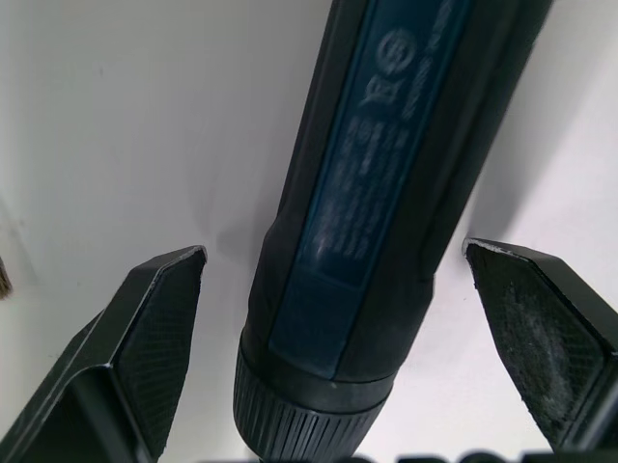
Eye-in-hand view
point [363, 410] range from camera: 9 cm
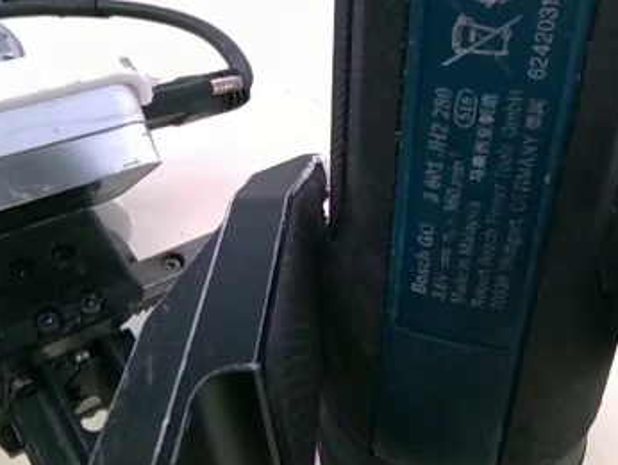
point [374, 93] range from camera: 6 cm
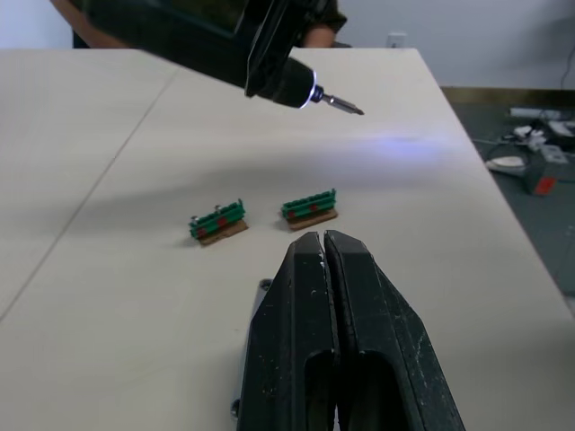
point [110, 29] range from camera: 17 cm
